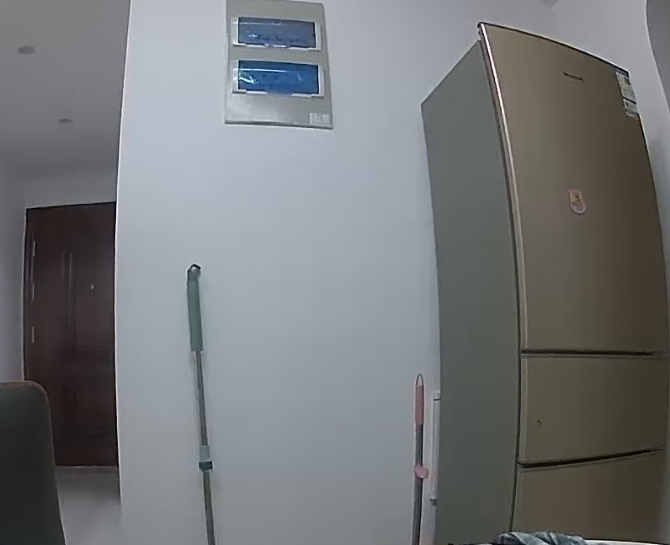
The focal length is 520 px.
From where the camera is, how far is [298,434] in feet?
4.67

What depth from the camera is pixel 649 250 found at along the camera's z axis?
1.22 metres

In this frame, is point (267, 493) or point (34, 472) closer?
point (34, 472)

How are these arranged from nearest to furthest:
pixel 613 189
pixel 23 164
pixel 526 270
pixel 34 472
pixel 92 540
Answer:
pixel 34 472 → pixel 526 270 → pixel 613 189 → pixel 92 540 → pixel 23 164

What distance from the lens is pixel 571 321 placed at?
3.669 feet

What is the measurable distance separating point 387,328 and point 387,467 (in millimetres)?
415

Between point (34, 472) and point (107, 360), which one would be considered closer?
point (34, 472)

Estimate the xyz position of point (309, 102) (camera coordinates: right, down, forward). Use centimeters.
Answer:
(-6.2, -54.7, 159.7)

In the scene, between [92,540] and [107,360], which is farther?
[107,360]

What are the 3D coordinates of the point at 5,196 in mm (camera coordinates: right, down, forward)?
(-2411, -706, 3331)

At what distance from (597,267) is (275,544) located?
46.08 inches

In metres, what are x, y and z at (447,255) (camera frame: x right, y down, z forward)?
(0.334, -0.059, 1.522)

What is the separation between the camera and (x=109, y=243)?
385.6cm

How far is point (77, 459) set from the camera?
11.513ft

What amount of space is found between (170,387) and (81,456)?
9.394ft

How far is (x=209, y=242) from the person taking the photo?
57.25 inches

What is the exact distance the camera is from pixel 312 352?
1.47 meters

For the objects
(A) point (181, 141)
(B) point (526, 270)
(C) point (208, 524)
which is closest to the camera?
(B) point (526, 270)

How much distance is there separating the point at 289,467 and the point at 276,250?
2.052 ft

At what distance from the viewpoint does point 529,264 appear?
111.4 cm

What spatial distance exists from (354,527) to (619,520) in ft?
2.60

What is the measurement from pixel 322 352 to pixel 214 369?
12.39 inches

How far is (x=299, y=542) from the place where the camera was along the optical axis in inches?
53.94
